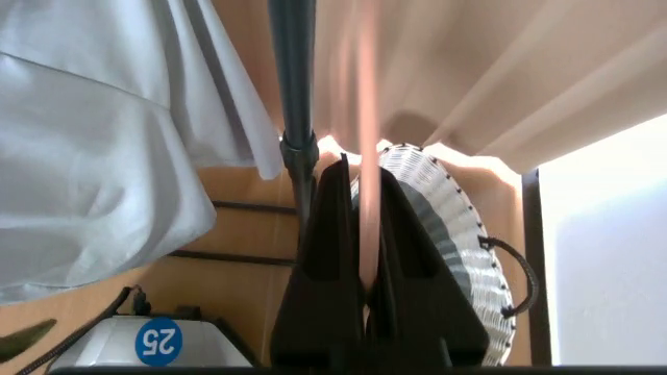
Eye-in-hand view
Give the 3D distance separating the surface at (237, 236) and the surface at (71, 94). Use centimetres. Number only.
76.1
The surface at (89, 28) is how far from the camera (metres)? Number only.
0.259
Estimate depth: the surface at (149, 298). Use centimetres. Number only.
95.4
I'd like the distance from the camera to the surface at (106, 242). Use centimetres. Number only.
40.2
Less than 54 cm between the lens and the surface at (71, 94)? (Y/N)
Y
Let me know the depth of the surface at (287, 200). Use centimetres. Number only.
103.4
